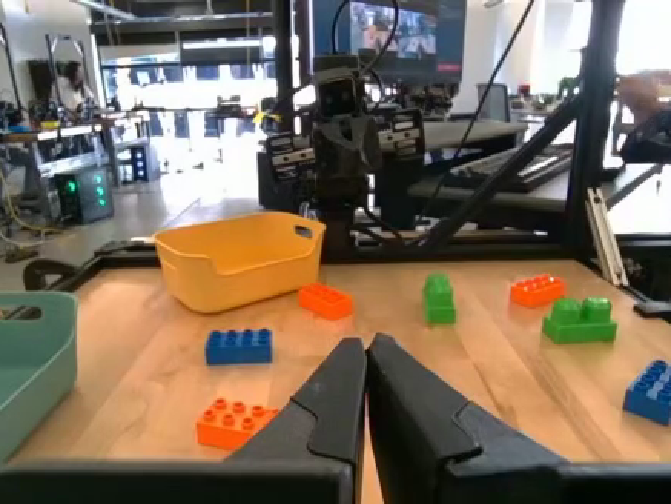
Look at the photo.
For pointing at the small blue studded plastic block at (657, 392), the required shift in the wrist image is down.
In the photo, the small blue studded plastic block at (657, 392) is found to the right of the gripper.
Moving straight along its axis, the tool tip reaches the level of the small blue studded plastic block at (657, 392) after 23.0 cm.
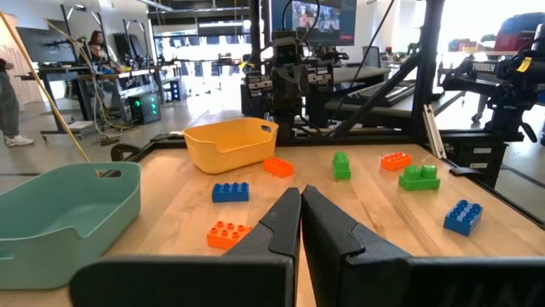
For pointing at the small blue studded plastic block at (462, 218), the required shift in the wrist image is down.
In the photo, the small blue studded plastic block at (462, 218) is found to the right of the gripper.
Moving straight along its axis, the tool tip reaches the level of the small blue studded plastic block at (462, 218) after 22.8 cm.
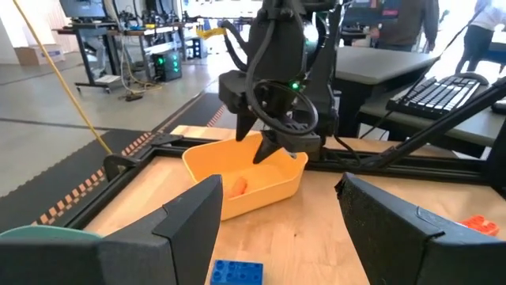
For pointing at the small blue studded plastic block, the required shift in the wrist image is down.
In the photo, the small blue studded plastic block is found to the left of the gripper.
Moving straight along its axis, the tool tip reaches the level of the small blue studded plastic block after 14.6 cm.
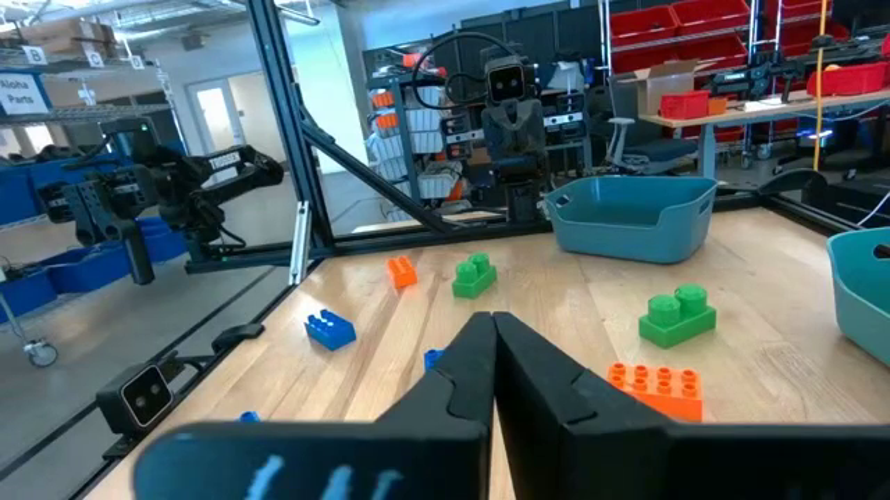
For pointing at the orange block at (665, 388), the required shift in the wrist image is down.
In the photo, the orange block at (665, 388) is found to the right of the gripper.
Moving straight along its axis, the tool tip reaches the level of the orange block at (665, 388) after 16.6 cm.
